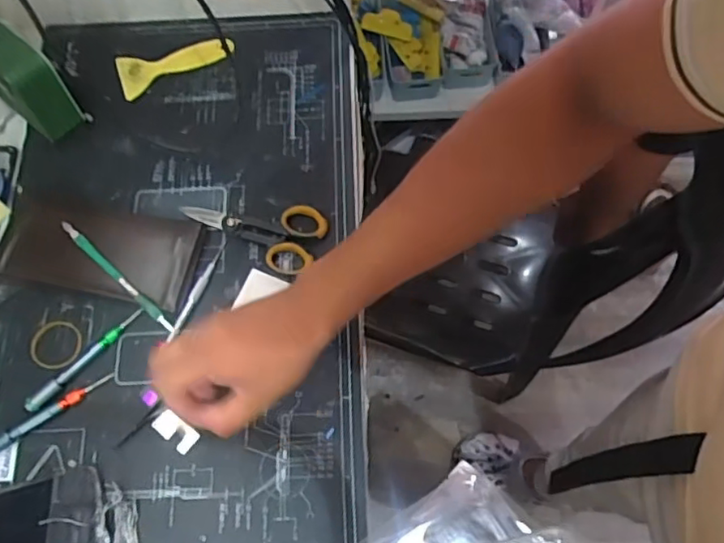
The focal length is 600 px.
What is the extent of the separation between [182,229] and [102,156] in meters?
0.132

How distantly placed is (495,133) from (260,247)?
0.268 metres

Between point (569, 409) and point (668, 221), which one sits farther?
point (569, 409)

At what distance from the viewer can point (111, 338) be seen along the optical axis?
0.526 m

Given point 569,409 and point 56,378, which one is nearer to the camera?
point 56,378

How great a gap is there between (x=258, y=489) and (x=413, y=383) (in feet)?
2.700

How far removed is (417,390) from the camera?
1.272m

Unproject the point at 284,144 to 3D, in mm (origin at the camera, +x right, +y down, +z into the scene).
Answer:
(-78, -128, 602)

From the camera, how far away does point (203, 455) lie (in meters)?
0.496

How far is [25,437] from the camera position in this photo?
1.662ft

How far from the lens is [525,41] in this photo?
1.120m

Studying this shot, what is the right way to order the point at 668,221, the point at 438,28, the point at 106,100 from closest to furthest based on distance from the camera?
the point at 106,100 → the point at 668,221 → the point at 438,28

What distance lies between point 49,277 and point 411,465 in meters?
0.860

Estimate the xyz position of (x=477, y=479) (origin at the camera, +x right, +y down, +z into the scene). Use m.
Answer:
(0.225, 0.403, 1.157)

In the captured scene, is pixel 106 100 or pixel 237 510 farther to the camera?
pixel 106 100

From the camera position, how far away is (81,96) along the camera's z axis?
0.626 meters

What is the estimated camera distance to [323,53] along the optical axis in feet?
2.111

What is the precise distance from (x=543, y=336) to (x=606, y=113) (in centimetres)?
60.7

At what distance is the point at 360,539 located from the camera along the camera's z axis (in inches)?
18.51

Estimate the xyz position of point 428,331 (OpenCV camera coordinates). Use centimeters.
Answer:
(10.3, 9.4, 92.7)

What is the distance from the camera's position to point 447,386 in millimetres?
1268

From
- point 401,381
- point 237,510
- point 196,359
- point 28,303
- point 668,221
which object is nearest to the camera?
point 196,359

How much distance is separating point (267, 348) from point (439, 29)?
925 mm
